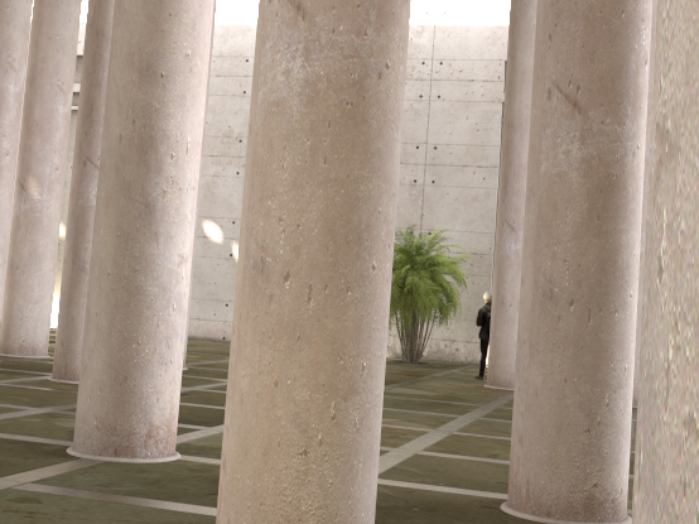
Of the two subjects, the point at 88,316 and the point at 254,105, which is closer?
the point at 254,105

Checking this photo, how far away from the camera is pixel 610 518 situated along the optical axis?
7.45 metres

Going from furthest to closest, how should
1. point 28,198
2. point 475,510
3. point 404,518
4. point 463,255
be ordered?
point 463,255 > point 28,198 > point 475,510 > point 404,518

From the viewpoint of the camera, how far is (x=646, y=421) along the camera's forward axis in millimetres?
1338

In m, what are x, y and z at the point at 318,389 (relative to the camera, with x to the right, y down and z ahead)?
(-0.15, 0.60, 5.37)

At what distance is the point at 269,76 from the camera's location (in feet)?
18.2

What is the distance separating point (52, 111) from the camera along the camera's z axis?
18421mm

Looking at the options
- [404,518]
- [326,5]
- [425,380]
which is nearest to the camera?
[326,5]

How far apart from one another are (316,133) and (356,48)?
47 centimetres

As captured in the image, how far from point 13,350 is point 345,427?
45.8ft

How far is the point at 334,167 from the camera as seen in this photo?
5406 millimetres

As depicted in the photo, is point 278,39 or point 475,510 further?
point 475,510

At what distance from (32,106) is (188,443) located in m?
10.3

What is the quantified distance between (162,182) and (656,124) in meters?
7.51

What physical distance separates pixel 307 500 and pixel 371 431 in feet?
1.55

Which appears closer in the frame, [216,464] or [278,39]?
[278,39]

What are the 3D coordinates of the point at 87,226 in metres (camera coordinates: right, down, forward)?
(-3.41, -0.46, 14.54)

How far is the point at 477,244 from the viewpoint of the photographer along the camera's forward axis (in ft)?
88.5

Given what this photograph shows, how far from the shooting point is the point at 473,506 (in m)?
7.78

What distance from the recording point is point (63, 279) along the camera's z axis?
1467 cm

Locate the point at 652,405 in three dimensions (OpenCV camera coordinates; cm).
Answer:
(35, 17, 132)

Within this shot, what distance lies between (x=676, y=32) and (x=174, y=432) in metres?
7.94

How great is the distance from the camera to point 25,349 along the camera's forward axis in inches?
720
